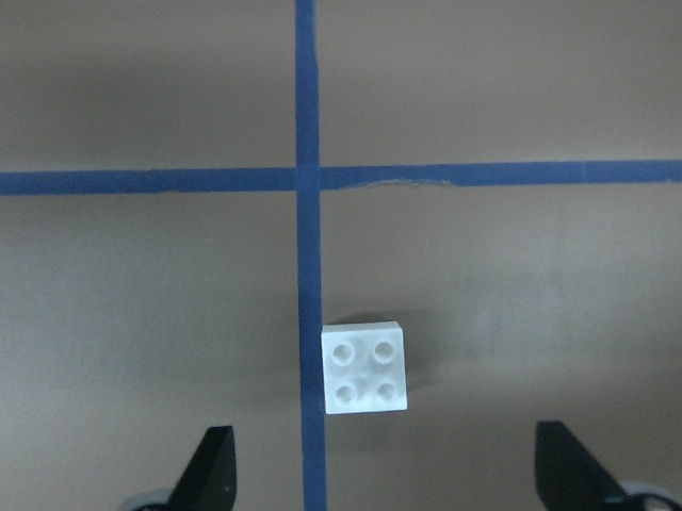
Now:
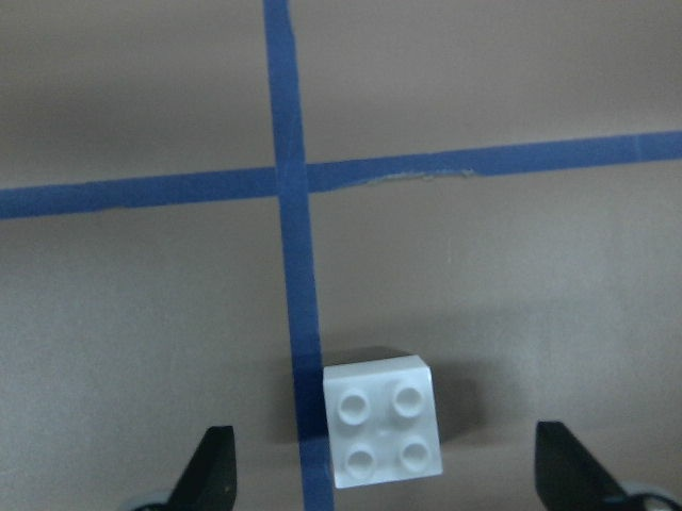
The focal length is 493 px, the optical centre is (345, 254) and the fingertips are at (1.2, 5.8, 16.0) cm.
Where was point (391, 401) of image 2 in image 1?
[371, 351]
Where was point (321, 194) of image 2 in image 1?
[330, 191]
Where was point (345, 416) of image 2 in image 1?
[336, 360]
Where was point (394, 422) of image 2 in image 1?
[372, 367]
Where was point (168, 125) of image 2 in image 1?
[214, 127]
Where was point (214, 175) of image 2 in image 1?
[248, 170]
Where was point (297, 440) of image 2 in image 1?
[299, 375]
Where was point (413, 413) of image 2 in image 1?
[387, 361]
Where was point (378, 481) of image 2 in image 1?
[358, 411]
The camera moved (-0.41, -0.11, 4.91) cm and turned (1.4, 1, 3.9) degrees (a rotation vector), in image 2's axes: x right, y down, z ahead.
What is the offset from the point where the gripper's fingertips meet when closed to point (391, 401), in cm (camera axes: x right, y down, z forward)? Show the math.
Match in image 1: (371, 351)
Lens distortion: small
Without the rotation = (371, 351) rotated by (-1.4, -1, -3.9) degrees = (369, 362)
Parallax in y = 362 - 401 = -39 px
Pixels from centre = 362 - 254 = 108 px
Depth = (focal length × move down - pixels from centre × move ahead) / parallax = (493 × (-0.11) - 108 × 4.91) / (-39) = (-54.23 - 530.28) / (-39) = -584.51 / (-39) = 15.0 cm
Right of the camera = (x - centre x) × depth / focal length = (391 - 345) × 15.0 / 493 = 1.4 cm
Down from the camera = (y - centre y) × depth / focal length = (401 - 254) × 15.0 / 493 = 4.5 cm
From the fingertips = (right, down, depth) - fingertips = (1.4, 4.5, 15.0) - (1.2, 5.8, 16.0) = (0.2, -1.3, -1.0) cm
Between the fingers? maybe
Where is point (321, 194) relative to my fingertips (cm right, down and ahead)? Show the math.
Match in image 1: (330, 191)
Lens distortion: small
Without the rotation = (330, 191) rotated by (-1.4, -1, -3.9) degrees = (318, 205)
Parallax in y = 205 - 194 = 11 px
Pixels from centre = 205 - 254 = -49 px
Depth = (focal length × move down - pixels from centre × move ahead) / parallax = (493 × (-0.11) - (-49) × 4.91) / 11 = (-54.23 - (-240.59)) / 11 = 186.36 / 11 = 16.9 cm
Right of the camera = (x - centre x) × depth / focal length = (321 - 345) × 16.9 / 493 = -0.8 cm
Down from the camera = (y - centre y) × depth / focal length = (194 - 254) × 16.9 / 493 = -2.1 cm
From the fingertips = (right, down, depth) - fingertips = (-0.8, -2.1, 16.9) - (1.2, 5.8, 16.0) = (-2.0, -7.9, 0.9) cm
Between the fingers? no
